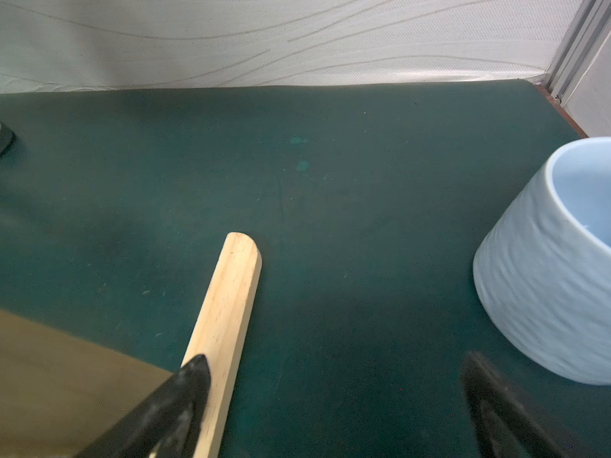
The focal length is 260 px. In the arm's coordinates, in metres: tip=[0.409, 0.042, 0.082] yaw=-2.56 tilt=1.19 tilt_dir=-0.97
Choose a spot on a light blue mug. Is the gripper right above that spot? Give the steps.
Light blue mug: at (582, 263)
Where the gripper would land: (338, 405)
Offset right in the picture ≈ 0.109 m
Offset up in the picture ≈ 0.038 m
Picture right, in the arm's axes = (cos(yaw), sin(yaw)) = (cos(-2.56), sin(-2.56)) = (-0.836, -0.549)
Picture up, in the arm's axes = (-sin(yaw), cos(yaw)) = (0.549, -0.836)
Move = offset right × picture right + offset up × picture up = 0.109 × (-0.836, -0.549) + 0.038 × (0.549, -0.836) = (-0.070, -0.092) m
New position = tip + move = (0.409, 0.042) + (-0.070, -0.092) = (0.339, -0.050) m
Distance to move = √((-0.070)² + (-0.092)²) = 0.116 m
Lined up (within 0.02 m)? 0.116 ≥ 0.02, so no
